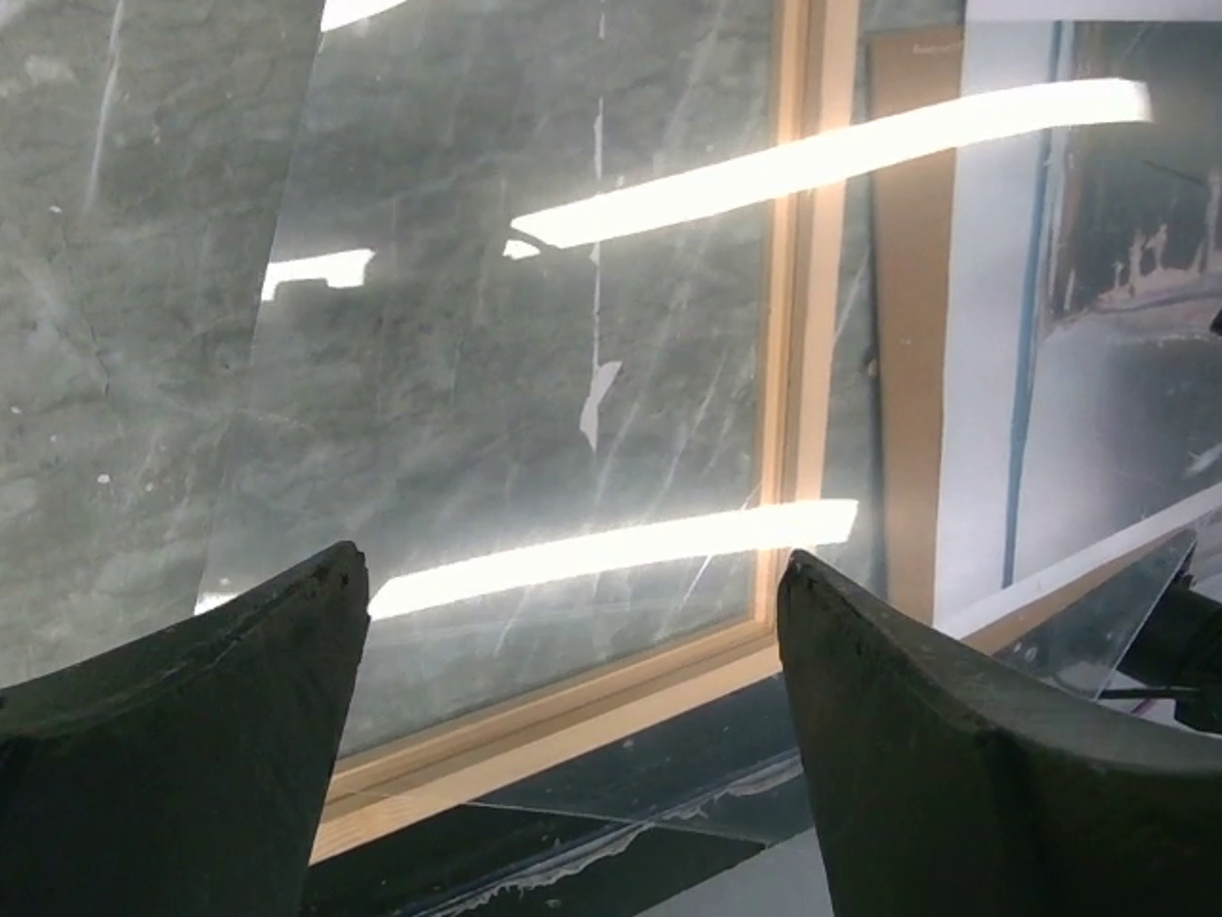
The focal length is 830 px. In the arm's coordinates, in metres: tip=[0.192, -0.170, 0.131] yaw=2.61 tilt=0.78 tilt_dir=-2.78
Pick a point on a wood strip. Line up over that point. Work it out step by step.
Wood strip: pixel (913, 56)
Going straight down, the gripper lands at: (370, 413)
Offset right in the picture ≈ 0.208 m
Offset up in the picture ≈ 0.115 m
Picture right, in the arm's axes = (cos(yaw), sin(yaw)) = (cos(2.61), sin(2.61)) = (-0.862, 0.507)
Picture up, in the arm's axes = (-sin(yaw), cos(yaw)) = (-0.507, -0.862)
Move = offset right × picture right + offset up × picture up = 0.208 × (-0.862, 0.507) + 0.115 × (-0.507, -0.862) = (-0.238, 0.006) m
Target = tip + move = (0.192, -0.170) + (-0.238, 0.006) = (-0.046, -0.164) m
Length of the move = √((-0.238)² + 0.006²) = 0.238 m
Lined up before the move (within 0.02 m)? 0.238 ≥ 0.02, so no
